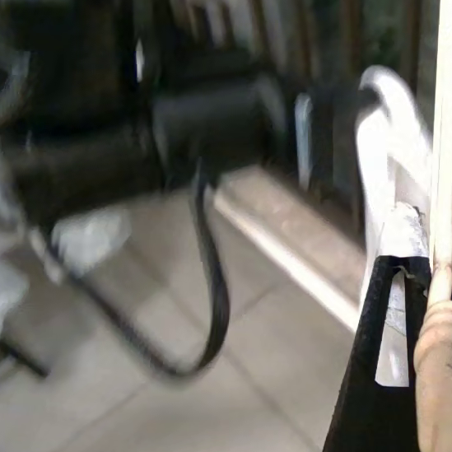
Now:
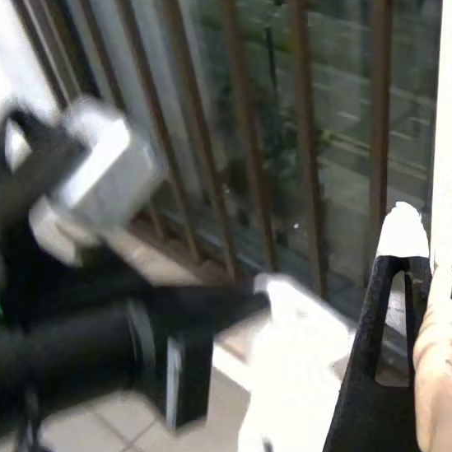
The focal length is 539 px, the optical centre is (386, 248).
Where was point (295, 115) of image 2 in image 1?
[399, 31]
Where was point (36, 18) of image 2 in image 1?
out of view
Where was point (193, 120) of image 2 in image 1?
[294, 30]
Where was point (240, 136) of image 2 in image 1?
[340, 49]
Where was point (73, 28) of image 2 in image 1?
out of view
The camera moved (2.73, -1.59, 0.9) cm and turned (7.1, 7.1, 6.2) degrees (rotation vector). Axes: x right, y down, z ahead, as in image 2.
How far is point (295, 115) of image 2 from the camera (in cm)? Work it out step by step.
In image 1: (399, 31)
Lens distortion: small
Without the rotation = (399, 31) rotated by (-7.1, -7.1, -6.2) degrees = (314, 107)
Shift in x = 314 - 295 = 19 px
Pixels from centre = 314 - 386 = -72 px
Depth = (focal length * move right - pixels from centre * move ahead) / shift = (539 * 2.73 - (-72) * 0.9) / 19 = (1471.47 - (-64.8)) / 19 = 1536.27 / 19 = 80.9 cm
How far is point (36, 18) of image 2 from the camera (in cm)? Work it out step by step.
In image 1: out of view, so can't triangulate
Estimated depth ≈ 107.1 cm
